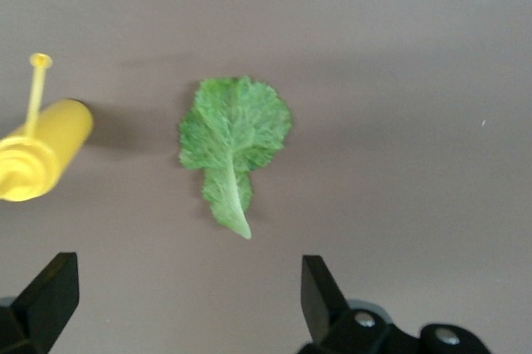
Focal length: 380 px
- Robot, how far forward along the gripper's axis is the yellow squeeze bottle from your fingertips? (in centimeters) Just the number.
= 9.4
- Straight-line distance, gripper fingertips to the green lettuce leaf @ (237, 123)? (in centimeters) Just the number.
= 24.5
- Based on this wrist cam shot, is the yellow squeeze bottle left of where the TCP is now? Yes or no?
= Yes
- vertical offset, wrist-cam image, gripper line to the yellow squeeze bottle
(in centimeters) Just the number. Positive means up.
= 2.4
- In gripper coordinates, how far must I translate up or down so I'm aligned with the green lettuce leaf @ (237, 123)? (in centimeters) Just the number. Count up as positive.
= 3.4
